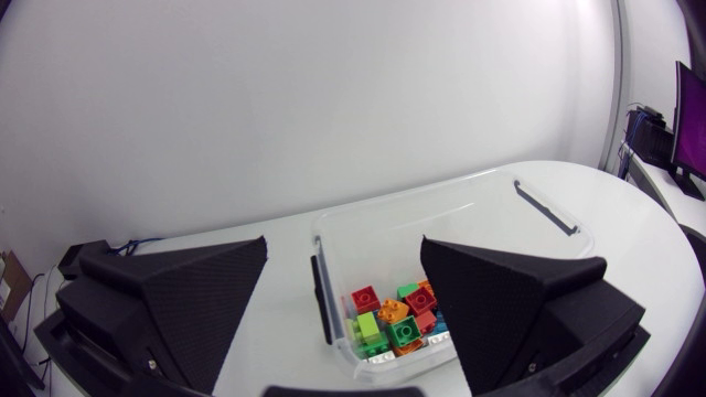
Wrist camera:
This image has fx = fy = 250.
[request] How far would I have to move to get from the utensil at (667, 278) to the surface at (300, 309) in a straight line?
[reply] utensil not visible
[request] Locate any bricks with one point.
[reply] (393, 315)
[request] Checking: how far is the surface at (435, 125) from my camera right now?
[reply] 0.564 m
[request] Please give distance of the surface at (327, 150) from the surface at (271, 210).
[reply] 0.195 m
